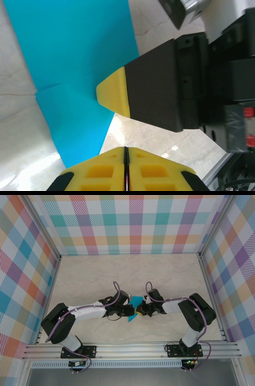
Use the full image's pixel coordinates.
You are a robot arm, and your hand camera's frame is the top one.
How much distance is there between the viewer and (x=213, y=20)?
117 mm

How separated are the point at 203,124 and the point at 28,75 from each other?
0.124 meters

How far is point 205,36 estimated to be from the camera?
0.099 meters

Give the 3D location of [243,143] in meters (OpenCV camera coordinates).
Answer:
(0.056, 0.022, 0.073)

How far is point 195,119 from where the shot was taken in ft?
0.332

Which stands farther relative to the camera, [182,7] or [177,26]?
[177,26]

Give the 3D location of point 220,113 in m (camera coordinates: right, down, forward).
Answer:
(0.049, 0.009, 0.079)

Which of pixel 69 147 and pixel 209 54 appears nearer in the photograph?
pixel 209 54

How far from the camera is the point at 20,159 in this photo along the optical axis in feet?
0.357

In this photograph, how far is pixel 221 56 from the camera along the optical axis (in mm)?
93

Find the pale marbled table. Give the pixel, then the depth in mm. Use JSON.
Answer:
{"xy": [159, 137], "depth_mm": 186}

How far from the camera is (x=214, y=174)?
0.904ft

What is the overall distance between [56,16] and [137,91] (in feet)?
0.265

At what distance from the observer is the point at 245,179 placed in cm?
29.2

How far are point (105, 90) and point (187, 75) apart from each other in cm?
5.9

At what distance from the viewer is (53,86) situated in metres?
0.116

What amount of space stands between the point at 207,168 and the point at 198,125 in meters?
0.207
